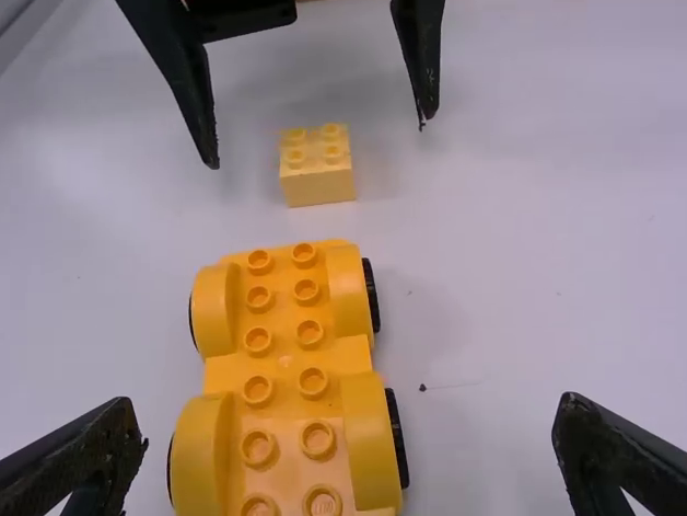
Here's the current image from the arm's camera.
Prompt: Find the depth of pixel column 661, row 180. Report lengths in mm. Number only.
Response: 189

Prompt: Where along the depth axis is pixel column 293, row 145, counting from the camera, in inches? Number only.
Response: 7.8

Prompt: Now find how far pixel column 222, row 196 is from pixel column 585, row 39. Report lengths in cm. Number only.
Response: 24.6

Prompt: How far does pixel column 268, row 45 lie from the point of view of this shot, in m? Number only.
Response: 0.311

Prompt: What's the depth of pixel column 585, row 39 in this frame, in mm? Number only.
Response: 271

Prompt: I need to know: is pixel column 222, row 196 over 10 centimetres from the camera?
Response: yes

